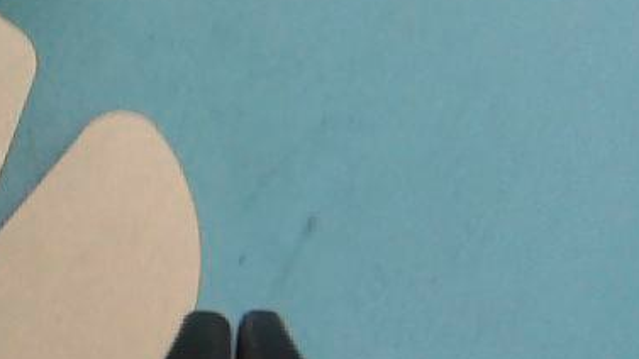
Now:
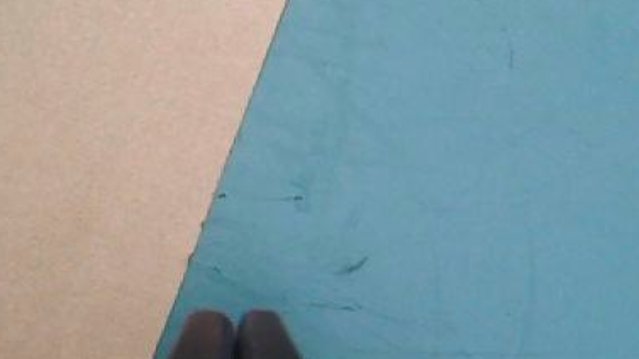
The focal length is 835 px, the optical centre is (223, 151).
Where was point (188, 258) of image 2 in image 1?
out of view
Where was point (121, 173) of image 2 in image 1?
out of view
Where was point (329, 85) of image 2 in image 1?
out of view
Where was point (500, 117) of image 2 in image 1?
out of view
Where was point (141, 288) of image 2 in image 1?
out of view
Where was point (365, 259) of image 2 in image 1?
out of view
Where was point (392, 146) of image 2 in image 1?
out of view
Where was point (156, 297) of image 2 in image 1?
out of view
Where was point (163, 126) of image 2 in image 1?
out of view
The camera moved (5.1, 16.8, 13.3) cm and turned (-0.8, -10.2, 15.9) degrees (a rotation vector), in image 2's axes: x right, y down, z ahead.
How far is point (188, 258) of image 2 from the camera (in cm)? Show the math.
Match in image 1: out of view, so can't triangulate
Depth by eye ≈ 21.7 cm
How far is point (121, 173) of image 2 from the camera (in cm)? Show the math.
Match in image 1: out of view, so can't triangulate
Depth by eye ≈ 22.1 cm
